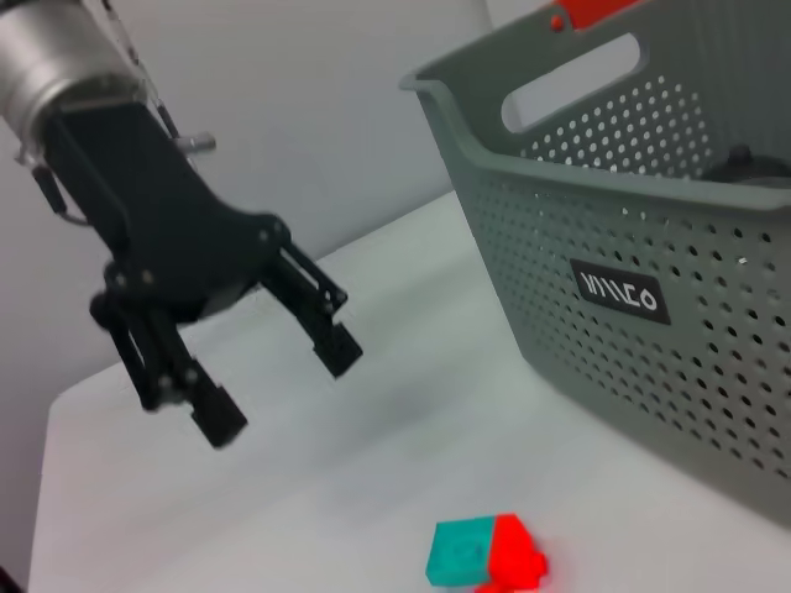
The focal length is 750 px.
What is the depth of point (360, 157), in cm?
81.2
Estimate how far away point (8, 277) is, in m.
0.721
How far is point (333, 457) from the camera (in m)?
0.466
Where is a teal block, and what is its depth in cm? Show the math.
Pixel: (462, 542)
Edges: (430, 551), (488, 551)
Size in pixels = 488 - 430 = 58 px
Actual size ~ 2.8 cm
Depth = focal length * actual size / size in pixels = 750 * 2.8 / 58 = 36.2 cm
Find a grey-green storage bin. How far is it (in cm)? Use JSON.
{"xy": [676, 357], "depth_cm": 29.6}
